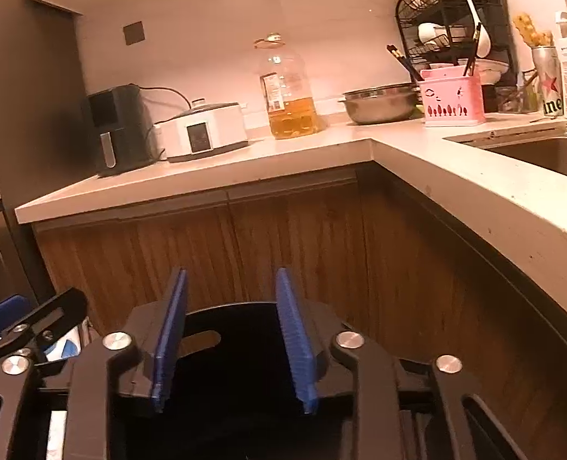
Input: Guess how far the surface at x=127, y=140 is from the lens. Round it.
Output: 102 centimetres, roughly.
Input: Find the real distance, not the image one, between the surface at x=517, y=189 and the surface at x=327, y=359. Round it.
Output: 24 centimetres
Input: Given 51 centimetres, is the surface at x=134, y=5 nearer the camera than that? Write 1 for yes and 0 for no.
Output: 0
